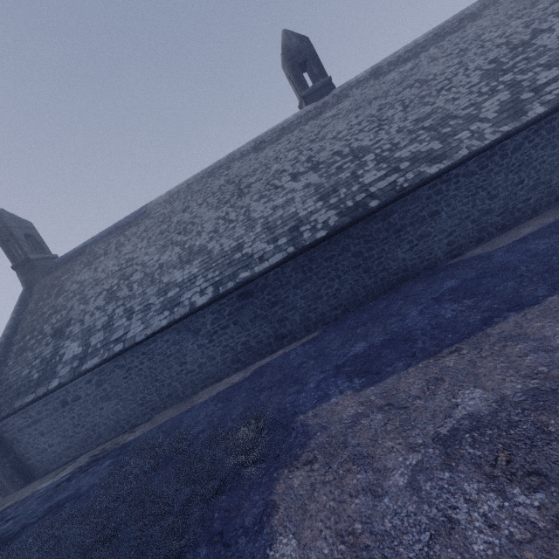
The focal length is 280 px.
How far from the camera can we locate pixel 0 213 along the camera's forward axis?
16094 millimetres

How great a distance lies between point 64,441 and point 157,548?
9881mm

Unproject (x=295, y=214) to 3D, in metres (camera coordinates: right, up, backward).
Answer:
(0.61, 2.47, -10.62)

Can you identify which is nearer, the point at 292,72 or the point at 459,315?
the point at 459,315

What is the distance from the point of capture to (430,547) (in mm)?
2799

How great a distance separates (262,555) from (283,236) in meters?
8.41

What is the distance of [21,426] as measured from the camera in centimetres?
1110

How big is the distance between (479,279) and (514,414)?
4747 mm

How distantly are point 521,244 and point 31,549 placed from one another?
46.7 ft

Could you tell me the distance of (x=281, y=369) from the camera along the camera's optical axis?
8664 mm

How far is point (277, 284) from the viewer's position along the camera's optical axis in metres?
9.94

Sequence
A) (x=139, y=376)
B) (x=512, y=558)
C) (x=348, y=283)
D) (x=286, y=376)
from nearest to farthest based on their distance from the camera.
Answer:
(x=512, y=558) → (x=286, y=376) → (x=348, y=283) → (x=139, y=376)

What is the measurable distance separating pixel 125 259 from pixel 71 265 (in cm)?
454

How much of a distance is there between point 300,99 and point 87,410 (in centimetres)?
1786

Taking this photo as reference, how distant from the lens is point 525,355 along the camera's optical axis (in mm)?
4352

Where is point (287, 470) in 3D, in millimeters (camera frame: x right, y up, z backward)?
(140, -3219, -4715)

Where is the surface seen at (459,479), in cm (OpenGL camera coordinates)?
(208, -230, -323)

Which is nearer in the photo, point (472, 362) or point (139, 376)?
point (472, 362)

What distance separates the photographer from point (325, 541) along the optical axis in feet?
11.0

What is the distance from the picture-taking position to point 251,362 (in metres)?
10.4

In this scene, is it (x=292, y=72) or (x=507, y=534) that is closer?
(x=507, y=534)

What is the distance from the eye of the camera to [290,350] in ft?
31.8

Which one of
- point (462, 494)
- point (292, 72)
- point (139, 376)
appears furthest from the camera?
point (292, 72)
